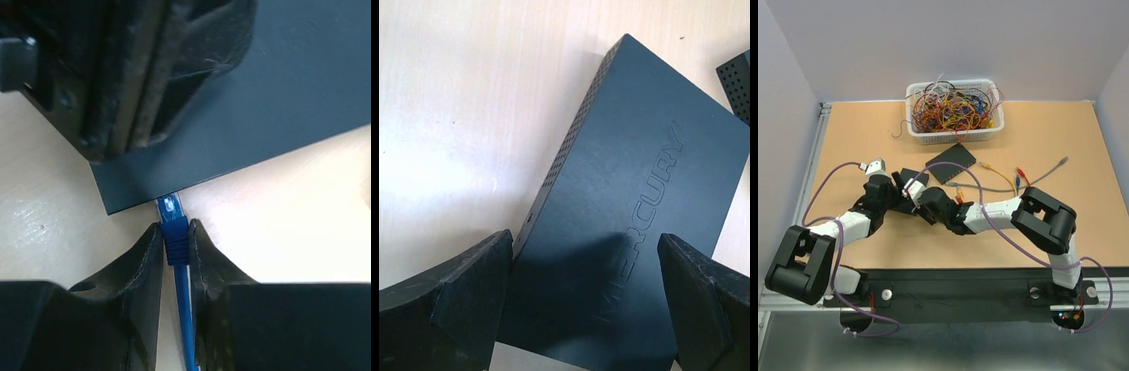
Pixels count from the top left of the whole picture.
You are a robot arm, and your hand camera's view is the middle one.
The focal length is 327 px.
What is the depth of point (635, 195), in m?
0.16
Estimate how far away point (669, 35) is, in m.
0.20
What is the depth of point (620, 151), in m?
0.16
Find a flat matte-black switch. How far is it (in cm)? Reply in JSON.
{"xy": [639, 165], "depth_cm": 16.6}
